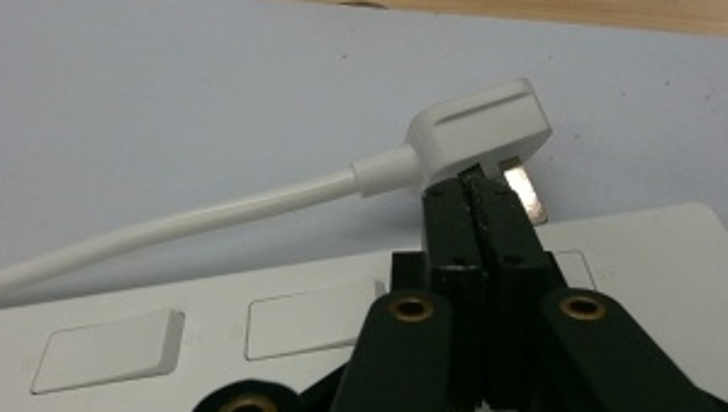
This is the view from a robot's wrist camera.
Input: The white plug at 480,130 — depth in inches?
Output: Roughly 5.1 inches
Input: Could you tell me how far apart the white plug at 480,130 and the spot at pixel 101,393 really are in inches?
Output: Roughly 3.9 inches
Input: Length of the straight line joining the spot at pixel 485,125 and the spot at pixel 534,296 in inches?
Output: Roughly 2.7 inches
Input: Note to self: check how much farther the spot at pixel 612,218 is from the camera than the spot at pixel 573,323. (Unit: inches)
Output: Roughly 2.1 inches
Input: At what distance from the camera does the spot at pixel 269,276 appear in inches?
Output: Roughly 4.8 inches
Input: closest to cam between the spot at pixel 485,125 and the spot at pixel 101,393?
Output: The spot at pixel 101,393
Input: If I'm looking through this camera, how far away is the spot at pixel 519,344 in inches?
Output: Roughly 2.9 inches
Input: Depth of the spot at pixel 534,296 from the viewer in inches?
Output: Roughly 2.8 inches
